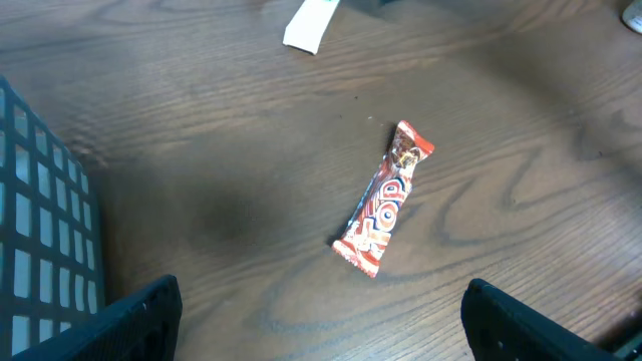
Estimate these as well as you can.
Input: Does the grey basket located at (52, 284) lie on the left-hand or right-hand side of the gripper? Tell me briefly.
Output: With the gripper as reference, the grey basket located at (52, 284) sits to the left.
Input: From fingertips to the red snack packet located at (362, 244), what's the distance? Tell me briefly.
Output: The separation between the fingertips and the red snack packet located at (362, 244) measures 0.251m.
Input: Checking: how far is the grey basket located at (52, 284) from my camera right now? Tell me briefly.
Output: The grey basket located at (52, 284) is at a depth of 0.202m.
